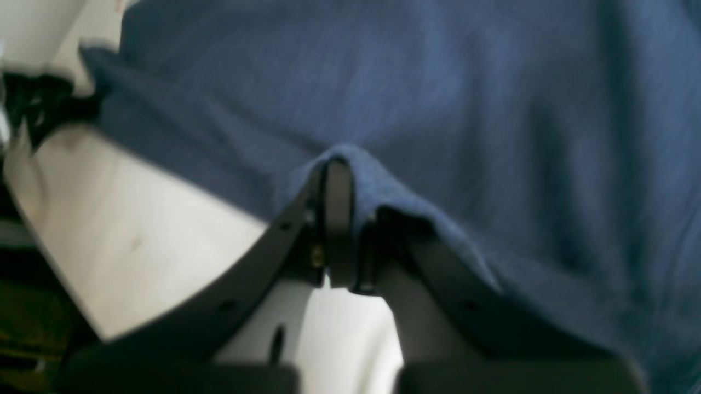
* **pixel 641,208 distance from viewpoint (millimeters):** 186
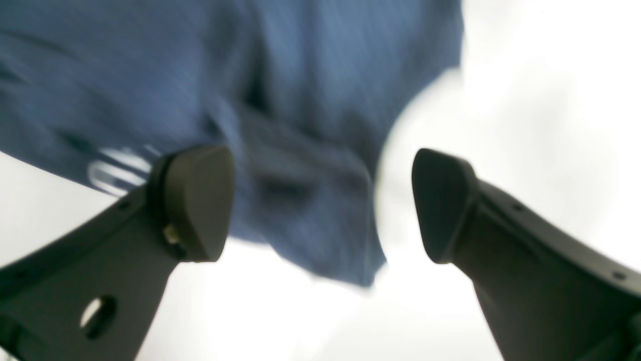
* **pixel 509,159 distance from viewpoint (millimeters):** 178
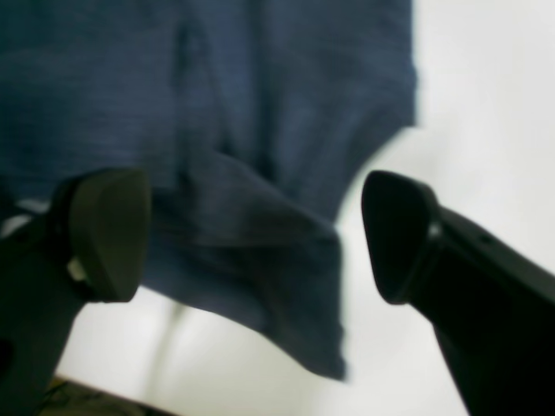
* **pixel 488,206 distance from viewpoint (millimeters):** 226
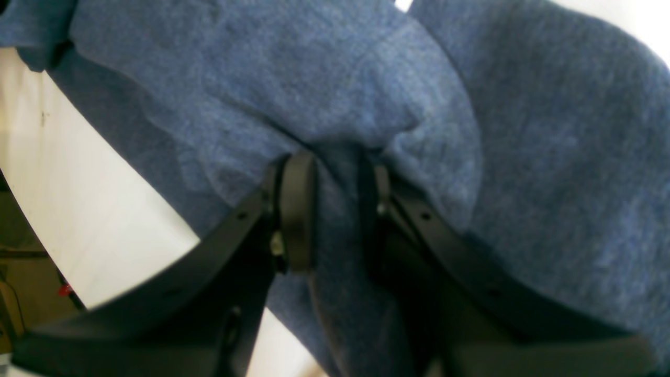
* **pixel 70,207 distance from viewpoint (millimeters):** 233
